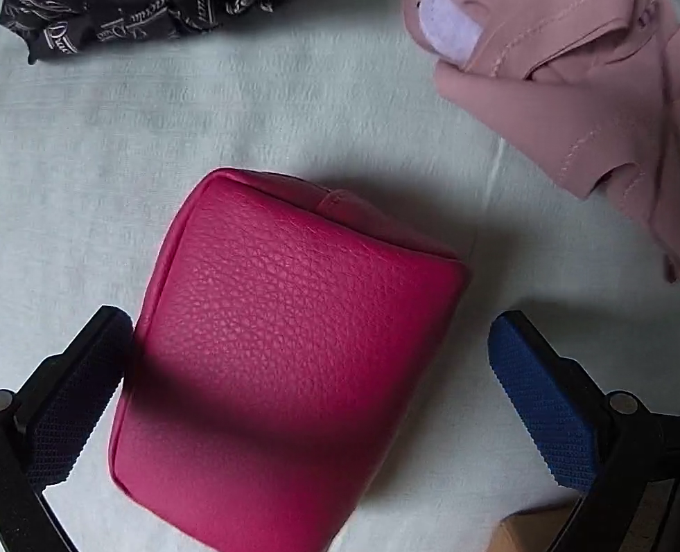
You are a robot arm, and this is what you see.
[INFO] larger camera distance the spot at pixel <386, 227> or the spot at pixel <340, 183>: the spot at pixel <340, 183>
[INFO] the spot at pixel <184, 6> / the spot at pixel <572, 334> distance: 16 cm
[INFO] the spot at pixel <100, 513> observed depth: 15 cm
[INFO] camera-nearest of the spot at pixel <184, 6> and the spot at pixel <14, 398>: the spot at pixel <14, 398>
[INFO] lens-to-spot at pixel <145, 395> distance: 10 cm
